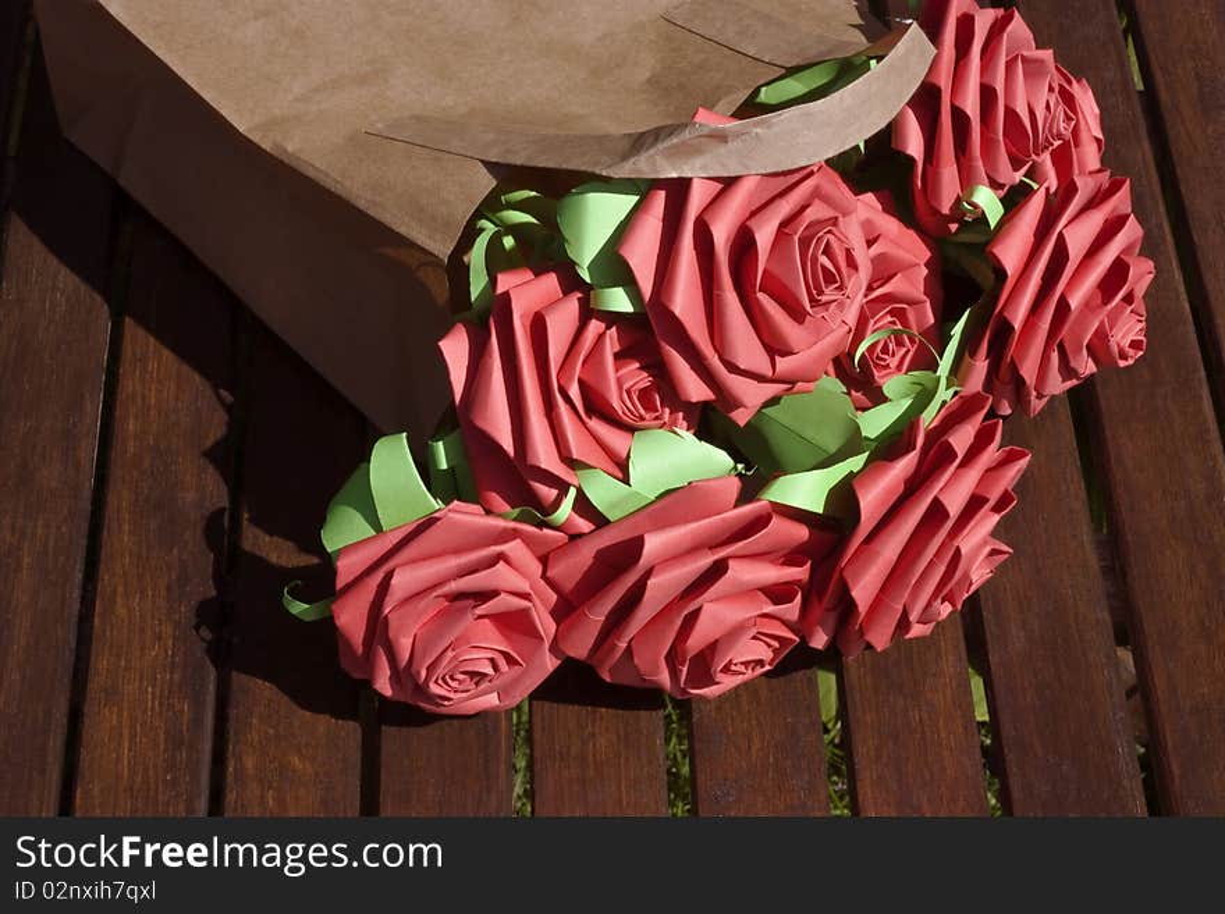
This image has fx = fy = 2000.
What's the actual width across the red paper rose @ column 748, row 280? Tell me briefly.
Approximately 9 centimetres.
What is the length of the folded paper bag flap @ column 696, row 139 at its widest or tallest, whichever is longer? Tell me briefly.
Best guess, 20 centimetres.
